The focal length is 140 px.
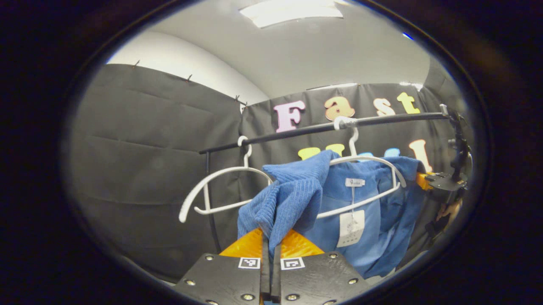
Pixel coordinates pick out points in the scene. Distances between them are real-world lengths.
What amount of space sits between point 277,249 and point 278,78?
9.222ft

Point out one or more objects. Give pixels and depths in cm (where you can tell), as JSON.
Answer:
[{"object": "jacket", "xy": [292, 197], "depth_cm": 11.1}, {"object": "black rail", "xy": [298, 131], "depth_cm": 29.8}, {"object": "white hanger", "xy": [354, 157]}]

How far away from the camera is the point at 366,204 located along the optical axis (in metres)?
0.201

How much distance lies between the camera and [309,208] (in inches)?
4.75

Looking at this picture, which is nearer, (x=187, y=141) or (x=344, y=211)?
(x=344, y=211)

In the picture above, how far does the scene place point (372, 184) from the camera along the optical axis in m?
0.225

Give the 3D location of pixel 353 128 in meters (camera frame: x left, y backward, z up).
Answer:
(-0.173, -0.245, 0.061)

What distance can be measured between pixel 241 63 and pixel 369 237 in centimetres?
276.8

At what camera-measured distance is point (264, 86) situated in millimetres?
2557

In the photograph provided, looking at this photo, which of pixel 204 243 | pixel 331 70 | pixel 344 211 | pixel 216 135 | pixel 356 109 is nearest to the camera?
pixel 344 211

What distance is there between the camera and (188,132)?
84.8cm

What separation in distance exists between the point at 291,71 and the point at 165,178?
2.560 meters

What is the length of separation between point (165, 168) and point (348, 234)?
3.038 ft

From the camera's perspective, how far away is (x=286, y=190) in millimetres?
121

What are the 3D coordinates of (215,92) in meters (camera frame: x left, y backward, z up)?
(0.570, -1.159, 0.703)

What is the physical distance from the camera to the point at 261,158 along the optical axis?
110.4 centimetres

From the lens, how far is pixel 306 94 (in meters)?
1.113

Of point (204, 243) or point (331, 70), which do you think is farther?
point (331, 70)
